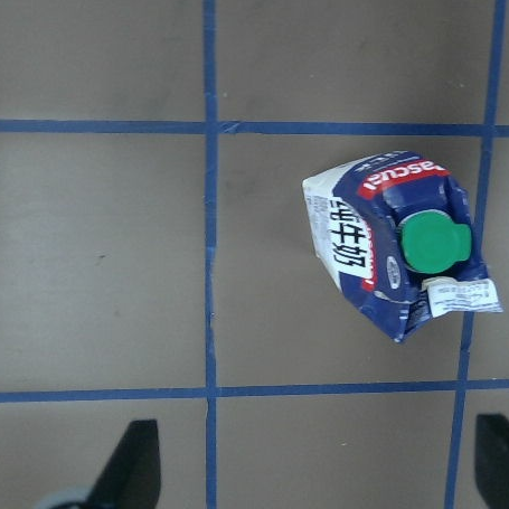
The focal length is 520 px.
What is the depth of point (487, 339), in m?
0.482
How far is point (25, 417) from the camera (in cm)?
46.7
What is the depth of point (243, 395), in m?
0.477
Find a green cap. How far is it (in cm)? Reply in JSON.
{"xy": [435, 243], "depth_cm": 26.1}
